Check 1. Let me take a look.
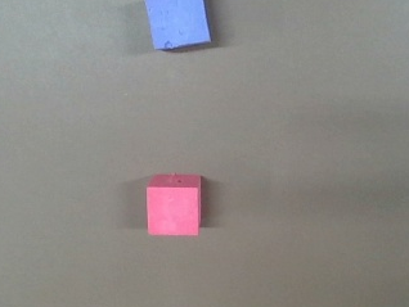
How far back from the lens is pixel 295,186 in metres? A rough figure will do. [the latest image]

About 0.63 m.

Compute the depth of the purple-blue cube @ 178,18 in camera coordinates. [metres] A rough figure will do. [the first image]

About 0.54 m.

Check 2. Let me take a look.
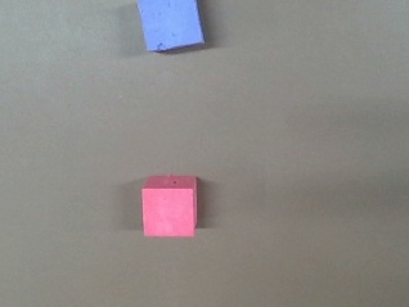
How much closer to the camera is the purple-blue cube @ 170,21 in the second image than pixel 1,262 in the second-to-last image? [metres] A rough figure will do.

0.12 m.

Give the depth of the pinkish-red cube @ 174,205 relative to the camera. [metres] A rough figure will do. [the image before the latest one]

About 0.58 m.

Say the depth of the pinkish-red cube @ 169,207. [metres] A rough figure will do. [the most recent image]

About 0.59 m.

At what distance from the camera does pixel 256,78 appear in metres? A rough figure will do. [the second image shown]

About 0.61 m.

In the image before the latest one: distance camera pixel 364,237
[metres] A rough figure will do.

About 0.64 m.

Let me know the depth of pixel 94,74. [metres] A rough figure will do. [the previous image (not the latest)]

About 0.61 m.

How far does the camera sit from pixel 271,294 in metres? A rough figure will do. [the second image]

About 0.66 m.

